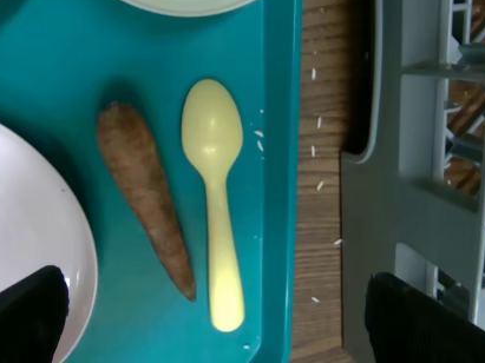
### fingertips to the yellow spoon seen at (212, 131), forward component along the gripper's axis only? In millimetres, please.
121 mm

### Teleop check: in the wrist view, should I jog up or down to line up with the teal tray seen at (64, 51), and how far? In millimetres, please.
up: 33 mm

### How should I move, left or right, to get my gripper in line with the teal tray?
left

